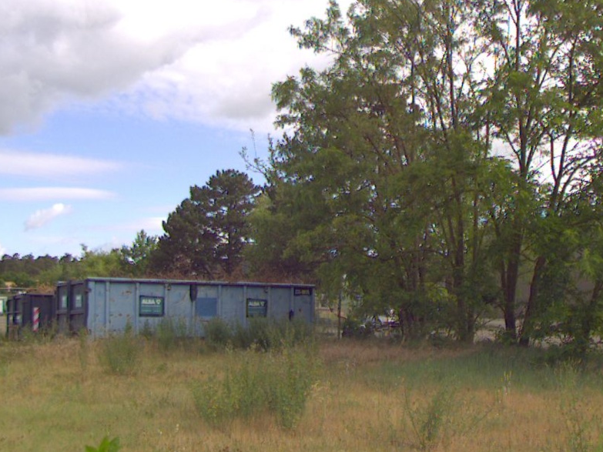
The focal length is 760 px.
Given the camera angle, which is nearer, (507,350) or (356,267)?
(507,350)

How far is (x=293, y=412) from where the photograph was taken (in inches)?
343

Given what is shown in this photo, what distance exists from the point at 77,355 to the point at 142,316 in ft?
11.4

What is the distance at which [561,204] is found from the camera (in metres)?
14.0

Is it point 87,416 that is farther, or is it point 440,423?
point 87,416

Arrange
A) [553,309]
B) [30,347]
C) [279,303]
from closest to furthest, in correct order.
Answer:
[553,309] < [30,347] < [279,303]

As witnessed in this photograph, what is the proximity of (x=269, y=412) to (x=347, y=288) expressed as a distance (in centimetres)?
962

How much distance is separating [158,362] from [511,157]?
767 cm

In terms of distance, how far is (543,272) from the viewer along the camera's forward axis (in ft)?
50.3

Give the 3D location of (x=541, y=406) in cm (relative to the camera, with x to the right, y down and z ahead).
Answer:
(314, 227, 974)

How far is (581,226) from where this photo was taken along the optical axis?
13.3 metres

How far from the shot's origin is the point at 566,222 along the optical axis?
13661 millimetres

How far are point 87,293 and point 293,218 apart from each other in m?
5.16

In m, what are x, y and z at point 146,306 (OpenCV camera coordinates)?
(-3.81, 1.91, 18.66)

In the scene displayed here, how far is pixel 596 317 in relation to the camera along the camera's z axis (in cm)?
1700

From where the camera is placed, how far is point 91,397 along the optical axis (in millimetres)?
10508

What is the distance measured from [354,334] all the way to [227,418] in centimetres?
992

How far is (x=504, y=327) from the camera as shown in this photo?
16.6m

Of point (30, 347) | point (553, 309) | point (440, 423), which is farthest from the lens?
point (30, 347)

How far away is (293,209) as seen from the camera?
737 inches

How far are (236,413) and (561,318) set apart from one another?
804 cm

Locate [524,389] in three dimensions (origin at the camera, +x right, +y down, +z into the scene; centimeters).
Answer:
(318, 225, 1066)

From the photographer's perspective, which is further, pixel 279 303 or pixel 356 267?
pixel 279 303
